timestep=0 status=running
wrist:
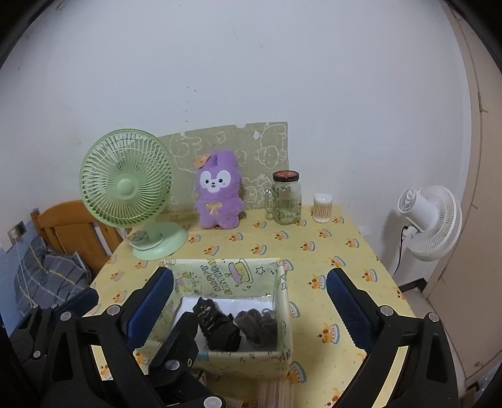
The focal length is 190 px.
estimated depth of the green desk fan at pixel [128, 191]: 325 mm
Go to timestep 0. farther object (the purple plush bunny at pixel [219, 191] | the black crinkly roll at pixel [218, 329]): the purple plush bunny
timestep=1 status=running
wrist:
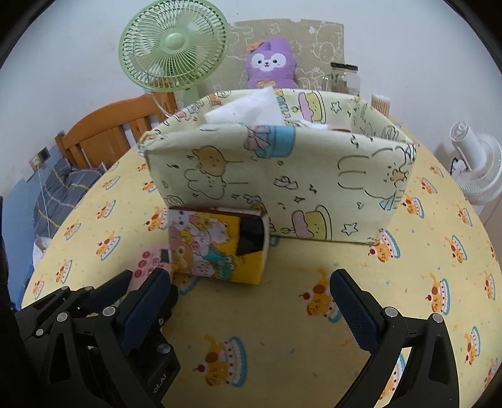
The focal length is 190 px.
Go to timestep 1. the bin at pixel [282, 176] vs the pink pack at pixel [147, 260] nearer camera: the bin
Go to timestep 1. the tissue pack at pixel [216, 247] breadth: 48 mm
